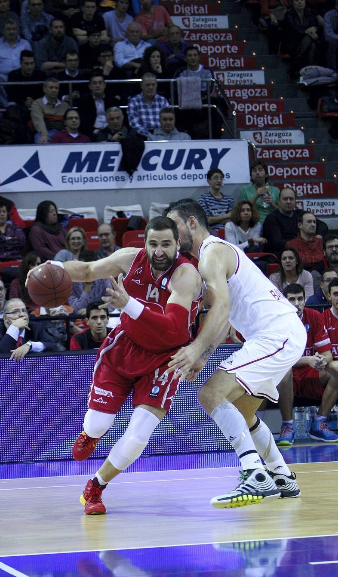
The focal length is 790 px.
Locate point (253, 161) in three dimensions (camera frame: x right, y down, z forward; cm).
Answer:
(125, -185, 1159)

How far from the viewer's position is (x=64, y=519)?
4.47 metres

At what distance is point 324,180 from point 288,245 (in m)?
4.34

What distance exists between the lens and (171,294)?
4574 mm

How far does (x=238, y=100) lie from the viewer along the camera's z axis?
48.8 feet

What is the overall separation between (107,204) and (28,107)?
1998 millimetres

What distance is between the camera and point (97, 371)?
4894 mm

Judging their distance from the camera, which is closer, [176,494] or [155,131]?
[176,494]

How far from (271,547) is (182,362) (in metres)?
1.13

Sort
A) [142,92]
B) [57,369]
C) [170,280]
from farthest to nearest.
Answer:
[142,92]
[57,369]
[170,280]

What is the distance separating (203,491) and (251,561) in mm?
2117

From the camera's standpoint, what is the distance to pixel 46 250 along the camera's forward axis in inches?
379

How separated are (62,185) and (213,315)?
745cm

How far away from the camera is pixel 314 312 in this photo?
26.2 ft

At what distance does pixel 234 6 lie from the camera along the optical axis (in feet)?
55.1

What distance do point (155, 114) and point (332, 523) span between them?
8.82 m

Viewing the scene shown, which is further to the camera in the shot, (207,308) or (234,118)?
(234,118)

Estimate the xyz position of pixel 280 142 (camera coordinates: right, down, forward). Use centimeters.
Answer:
(204, -267, 1446)

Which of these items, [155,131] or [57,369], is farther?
[155,131]

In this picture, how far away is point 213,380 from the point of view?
4460mm

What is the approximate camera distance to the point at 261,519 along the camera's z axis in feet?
13.9

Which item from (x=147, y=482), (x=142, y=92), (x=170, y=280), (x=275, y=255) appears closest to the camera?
(x=170, y=280)

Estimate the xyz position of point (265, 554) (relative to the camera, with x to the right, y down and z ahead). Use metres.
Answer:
(0.41, 1.12, 3.33)
